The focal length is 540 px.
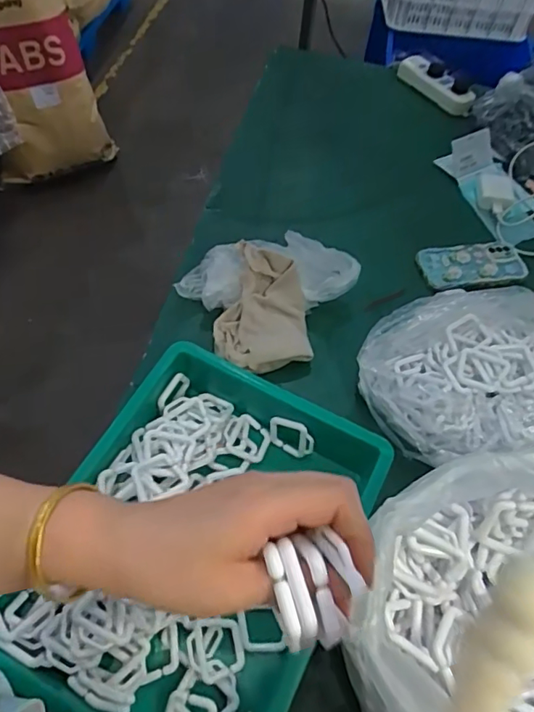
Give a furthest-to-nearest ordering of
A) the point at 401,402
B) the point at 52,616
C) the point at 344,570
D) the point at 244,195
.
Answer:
the point at 244,195 → the point at 401,402 → the point at 52,616 → the point at 344,570

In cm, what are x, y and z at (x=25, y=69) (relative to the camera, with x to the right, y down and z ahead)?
(-74.2, -88.2, 164.9)

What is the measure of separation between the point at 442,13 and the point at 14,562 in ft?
8.033

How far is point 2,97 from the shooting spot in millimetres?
1648

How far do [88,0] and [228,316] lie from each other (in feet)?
7.487

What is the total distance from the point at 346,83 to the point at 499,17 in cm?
143.0

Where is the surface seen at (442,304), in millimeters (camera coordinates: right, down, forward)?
(199, -58, 608)

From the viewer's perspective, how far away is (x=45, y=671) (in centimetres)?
44.6

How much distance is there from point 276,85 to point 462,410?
0.761 meters

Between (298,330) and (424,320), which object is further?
(298,330)

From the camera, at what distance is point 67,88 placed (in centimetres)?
177.1

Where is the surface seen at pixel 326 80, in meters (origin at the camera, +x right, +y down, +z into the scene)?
(0.122, -0.567, 1.104)

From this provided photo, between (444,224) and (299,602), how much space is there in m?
0.737

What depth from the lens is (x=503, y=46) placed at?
2162mm

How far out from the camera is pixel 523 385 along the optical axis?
586mm

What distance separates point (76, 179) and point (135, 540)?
6.917 feet

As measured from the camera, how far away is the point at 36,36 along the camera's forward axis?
159.9 cm

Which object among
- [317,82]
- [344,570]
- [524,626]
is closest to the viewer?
[524,626]

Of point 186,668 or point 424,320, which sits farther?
point 424,320

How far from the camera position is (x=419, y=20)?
6.919 feet

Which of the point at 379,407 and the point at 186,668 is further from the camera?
the point at 379,407

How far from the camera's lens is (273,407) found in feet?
1.943

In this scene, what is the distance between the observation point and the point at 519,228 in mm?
869
